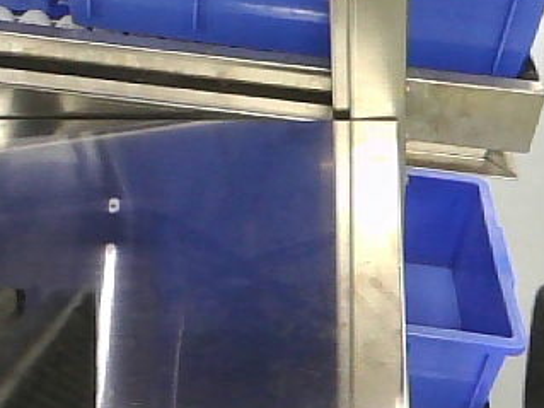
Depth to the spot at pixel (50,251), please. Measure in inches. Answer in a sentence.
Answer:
The spot at pixel (50,251) appears at a camera distance of 24.5 in.
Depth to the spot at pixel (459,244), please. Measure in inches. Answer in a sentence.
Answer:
The spot at pixel (459,244) appears at a camera distance of 56.5 in.
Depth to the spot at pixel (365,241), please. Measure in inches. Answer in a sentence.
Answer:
The spot at pixel (365,241) appears at a camera distance of 24.2 in.
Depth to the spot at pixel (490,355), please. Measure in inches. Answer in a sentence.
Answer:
The spot at pixel (490,355) appears at a camera distance of 43.7 in.
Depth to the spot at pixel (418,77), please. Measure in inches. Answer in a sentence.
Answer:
The spot at pixel (418,77) appears at a camera distance of 30.9 in.
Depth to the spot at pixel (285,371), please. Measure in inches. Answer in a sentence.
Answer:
The spot at pixel (285,371) appears at a camera distance of 20.7 in.
